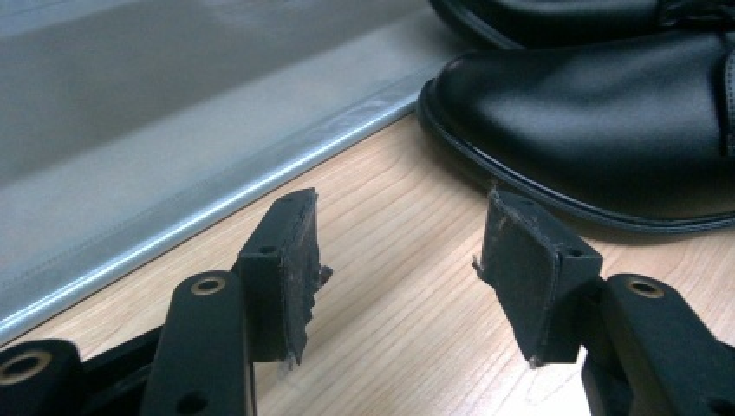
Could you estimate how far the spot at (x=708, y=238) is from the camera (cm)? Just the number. 20.2
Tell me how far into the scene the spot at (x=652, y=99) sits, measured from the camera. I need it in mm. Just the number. 172
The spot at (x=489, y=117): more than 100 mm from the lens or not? Yep.
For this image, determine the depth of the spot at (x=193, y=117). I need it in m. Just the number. 0.227
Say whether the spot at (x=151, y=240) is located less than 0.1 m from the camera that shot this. Nope.
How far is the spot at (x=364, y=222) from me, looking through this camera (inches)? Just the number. 7.7
